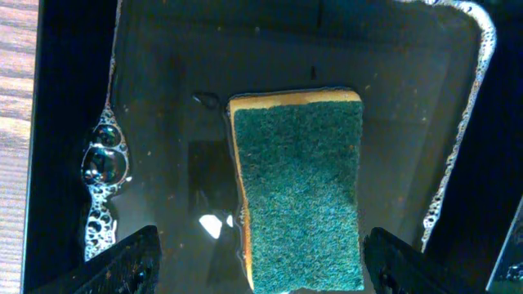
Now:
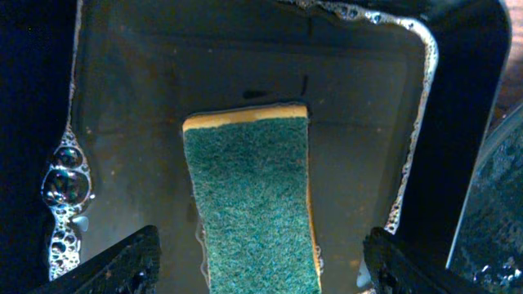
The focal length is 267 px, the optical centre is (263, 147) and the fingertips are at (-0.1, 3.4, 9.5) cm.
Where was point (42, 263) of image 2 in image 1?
[78, 241]
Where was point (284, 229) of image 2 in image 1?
[330, 217]
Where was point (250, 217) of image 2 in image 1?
[295, 203]
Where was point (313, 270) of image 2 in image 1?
[357, 259]
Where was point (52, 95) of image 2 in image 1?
[94, 72]
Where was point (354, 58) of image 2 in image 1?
[404, 44]
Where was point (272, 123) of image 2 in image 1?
[326, 107]
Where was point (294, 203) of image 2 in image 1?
[343, 190]
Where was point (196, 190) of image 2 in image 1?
[244, 173]
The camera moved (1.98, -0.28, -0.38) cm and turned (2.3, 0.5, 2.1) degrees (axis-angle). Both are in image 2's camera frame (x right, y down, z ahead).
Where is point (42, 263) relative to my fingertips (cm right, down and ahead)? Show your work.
Same point in image 1: (78, 241)
Lens distortion: small
Without the rotation = (78, 241) rotated by (-2.3, -0.5, -2.1) degrees = (75, 261)
Disparity in x = 75 - 42 = 33 px
Pixels from centre = 75 - 263 = -188 px
Depth = (focal length * move right - pixels from centre * move ahead) / disparity = (267 * 1.98 - (-188) * (-0.38)) / 33 = (528.66 - 71.44) / 33 = 457.22 / 33 = 13.9 cm
Right of the camera: about -11.7 cm
Down from the camera: about 6.1 cm
From the fingertips = (right, down, depth) - fingertips = (-11.7, 6.1, 13.9) - (-0.1, 3.4, 9.5) = (-11.6, 2.7, 4.4) cm
Would the fingertips close on that exact spot? no
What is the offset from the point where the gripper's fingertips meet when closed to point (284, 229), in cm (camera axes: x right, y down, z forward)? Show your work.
Same point in image 1: (330, 217)
Lens distortion: small
Without the rotation = (330, 217) rotated by (-2.3, -0.5, -2.1) degrees = (331, 226)
Disparity in x = 331 - 284 = 47 px
Pixels from centre = 331 - 263 = 68 px
Depth = (focal length * move right - pixels from centre * move ahead) / disparity = (267 * 1.98 - 68 * (-0.38)) / 47 = (528.66 - (-25.84)) / 47 = 554.5 / 47 = 11.8 cm
Right of the camera = (x - centre x) * depth / focal length = (284 - 263) * 11.8 / 267 = 0.9 cm
Down from the camera = (y - centre y) * depth / focal length = (229 - 147) * 11.8 / 267 = 3.6 cm
From the fingertips = (right, down, depth) - fingertips = (0.9, 3.6, 11.8) - (-0.1, 3.4, 9.5) = (1.0, 0.2, 2.3) cm
Would the fingertips close on that exact spot? no
